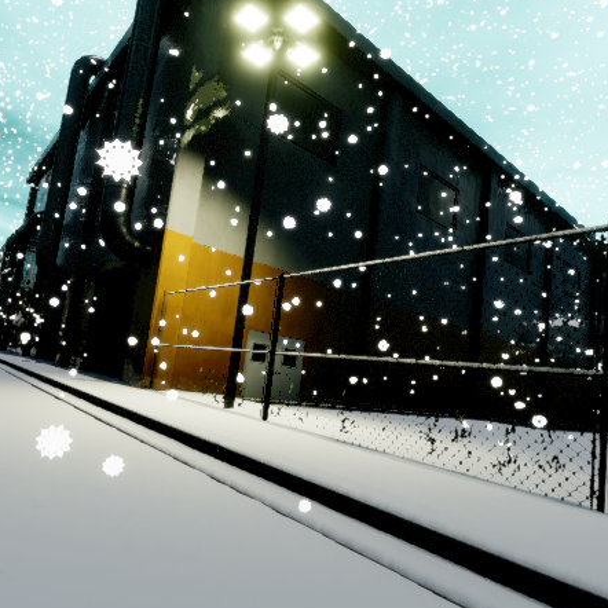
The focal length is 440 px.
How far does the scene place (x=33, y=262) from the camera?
106 feet

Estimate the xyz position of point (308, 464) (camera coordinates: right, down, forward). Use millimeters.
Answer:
(31, 1694, 4621)

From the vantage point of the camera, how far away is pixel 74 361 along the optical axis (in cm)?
1967

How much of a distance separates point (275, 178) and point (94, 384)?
1014 centimetres

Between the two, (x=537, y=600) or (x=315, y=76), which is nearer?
(x=537, y=600)

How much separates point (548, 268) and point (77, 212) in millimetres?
32668

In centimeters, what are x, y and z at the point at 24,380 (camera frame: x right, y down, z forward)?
(-867, 234, 1269)

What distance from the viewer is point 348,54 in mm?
19746

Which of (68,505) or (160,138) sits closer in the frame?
(68,505)

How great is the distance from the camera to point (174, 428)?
244 inches

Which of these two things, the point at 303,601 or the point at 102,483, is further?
the point at 102,483

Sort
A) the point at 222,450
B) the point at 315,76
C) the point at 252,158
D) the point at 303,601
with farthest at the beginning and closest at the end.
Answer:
the point at 315,76
the point at 252,158
the point at 222,450
the point at 303,601

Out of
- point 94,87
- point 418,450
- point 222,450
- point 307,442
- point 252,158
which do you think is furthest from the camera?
point 94,87

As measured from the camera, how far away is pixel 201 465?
483 cm

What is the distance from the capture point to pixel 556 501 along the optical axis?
4863 mm

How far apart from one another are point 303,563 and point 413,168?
2319cm

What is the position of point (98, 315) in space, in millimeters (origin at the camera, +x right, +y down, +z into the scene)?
(-9465, 521, 19267)

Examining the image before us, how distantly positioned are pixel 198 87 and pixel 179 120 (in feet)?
4.27

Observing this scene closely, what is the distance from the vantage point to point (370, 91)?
21.5 m

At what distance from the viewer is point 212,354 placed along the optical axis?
48.9ft

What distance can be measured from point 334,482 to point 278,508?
0.57 metres

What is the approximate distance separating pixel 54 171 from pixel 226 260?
12.9m

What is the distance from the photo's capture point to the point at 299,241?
17.9m
